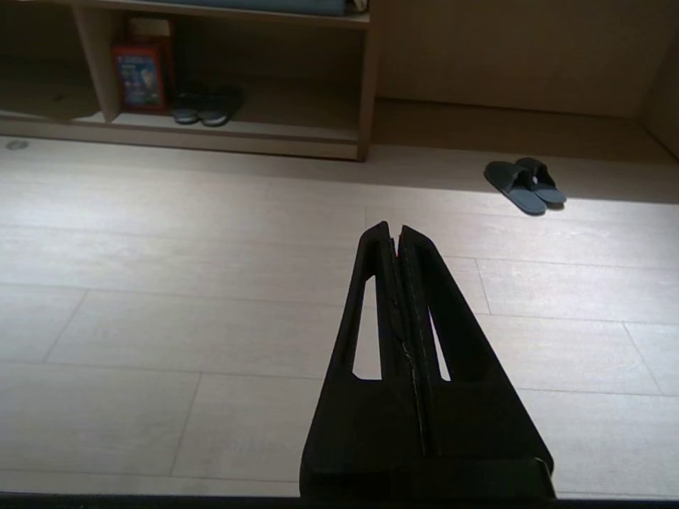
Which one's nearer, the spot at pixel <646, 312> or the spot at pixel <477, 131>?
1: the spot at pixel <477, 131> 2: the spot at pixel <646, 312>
2
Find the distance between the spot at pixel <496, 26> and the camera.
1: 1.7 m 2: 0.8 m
1
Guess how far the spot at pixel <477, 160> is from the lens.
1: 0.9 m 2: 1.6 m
2
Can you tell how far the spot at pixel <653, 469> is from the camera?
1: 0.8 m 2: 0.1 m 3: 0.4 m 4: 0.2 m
1
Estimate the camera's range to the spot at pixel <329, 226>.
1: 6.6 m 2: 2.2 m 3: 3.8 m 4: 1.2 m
4
